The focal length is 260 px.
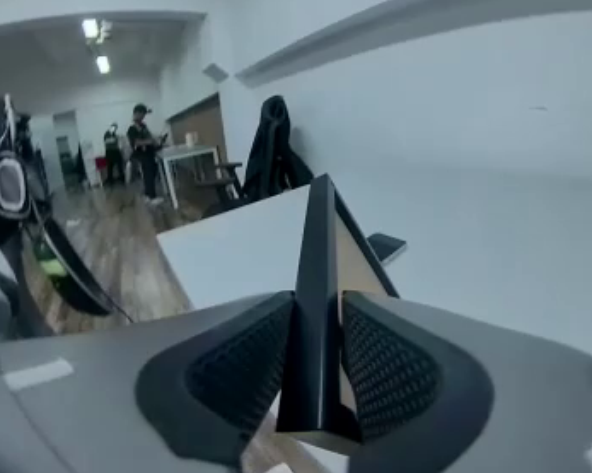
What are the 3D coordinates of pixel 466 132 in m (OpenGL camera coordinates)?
(0.725, 0.409, -0.885)

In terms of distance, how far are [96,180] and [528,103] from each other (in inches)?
289.44

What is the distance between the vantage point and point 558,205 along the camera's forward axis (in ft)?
1.536

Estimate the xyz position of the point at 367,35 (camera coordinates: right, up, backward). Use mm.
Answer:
(370, 1044, -1044)

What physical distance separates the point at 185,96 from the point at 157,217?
234.6 cm

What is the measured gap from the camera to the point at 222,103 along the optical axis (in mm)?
2486

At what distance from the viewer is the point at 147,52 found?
4.775 metres

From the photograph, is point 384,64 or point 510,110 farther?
point 384,64

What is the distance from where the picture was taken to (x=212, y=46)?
78.07 inches

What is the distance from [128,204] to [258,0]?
3.892m

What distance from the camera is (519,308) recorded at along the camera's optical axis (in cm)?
28.3

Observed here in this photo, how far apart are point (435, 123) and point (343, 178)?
51.6 centimetres

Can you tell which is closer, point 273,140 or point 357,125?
point 357,125

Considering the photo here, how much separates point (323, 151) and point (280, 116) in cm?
38.6

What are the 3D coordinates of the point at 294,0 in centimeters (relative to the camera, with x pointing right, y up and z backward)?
(-4.4, 143.2, -116.5)

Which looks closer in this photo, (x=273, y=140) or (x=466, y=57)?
(x=466, y=57)

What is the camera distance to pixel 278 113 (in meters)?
1.524

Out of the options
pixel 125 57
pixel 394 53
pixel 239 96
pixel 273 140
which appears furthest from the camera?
pixel 125 57

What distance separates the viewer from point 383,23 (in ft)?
3.087

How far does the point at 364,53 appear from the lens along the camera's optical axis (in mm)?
1116

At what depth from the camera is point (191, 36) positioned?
2992 millimetres

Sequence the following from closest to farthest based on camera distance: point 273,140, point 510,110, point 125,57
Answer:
point 510,110
point 273,140
point 125,57

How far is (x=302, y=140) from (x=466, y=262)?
1662mm
